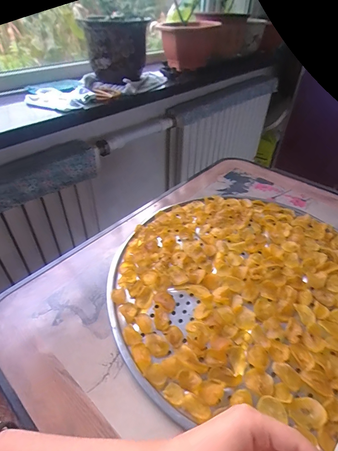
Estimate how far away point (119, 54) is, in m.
0.83
